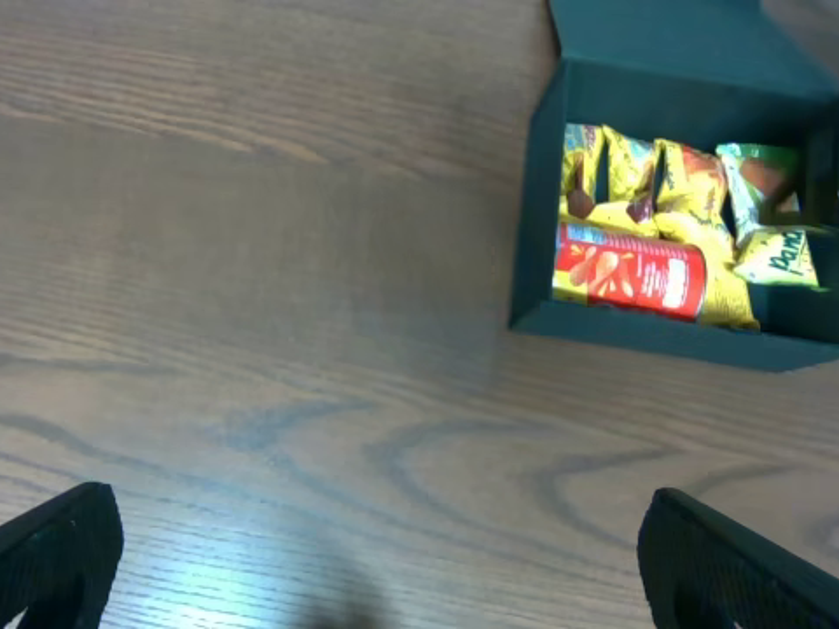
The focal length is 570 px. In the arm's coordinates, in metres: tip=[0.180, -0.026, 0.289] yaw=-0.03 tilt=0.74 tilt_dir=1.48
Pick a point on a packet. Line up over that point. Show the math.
Packet: at (775, 262)
Where the gripper would land: (349, 490)
Error right in the image ≈ 0.282 m
Error up in the image ≈ 0.148 m
Image right, in the arm's axes = (cos(yaw), sin(yaw)) = (cos(-0.03), sin(-0.03)) = (1.000, -0.030)
Image up, in the arm's axes = (-sin(yaw), cos(yaw)) = (0.030, 1.000)
Move = error right × image right + error up × image up = 0.282 × (1.000, -0.030) + 0.148 × (0.030, 1.000) = (0.286, 0.140) m
Target = tip + move = (0.180, -0.026) + (0.286, 0.140) = (0.466, 0.114) m
Length of the move = √(0.286² + 0.140²) = 0.318 m
Lined up before the move (within 0.02 m)? 0.318 ≥ 0.02, so no
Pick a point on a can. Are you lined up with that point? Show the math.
Can: at (623, 271)
Where the gripper would land: (349, 490)
Error right in the image ≈ 0.170 m
Error up in the image ≈ 0.135 m
Image right, in the arm's axes = (cos(yaw), sin(yaw)) = (cos(-0.03), sin(-0.03)) = (1.000, -0.030)
Image up, in the arm's axes = (-sin(yaw), cos(yaw)) = (0.030, 1.000)
Move = error right × image right + error up × image up = 0.170 × (1.000, -0.030) + 0.135 × (0.030, 1.000) = (0.174, 0.130) m
Target = tip + move = (0.180, -0.026) + (0.174, 0.130) = (0.354, 0.104) m
Length of the move = √(0.174² + 0.130²) = 0.217 m
Lined up (within 0.02 m)? 0.217 ≥ 0.02, so no
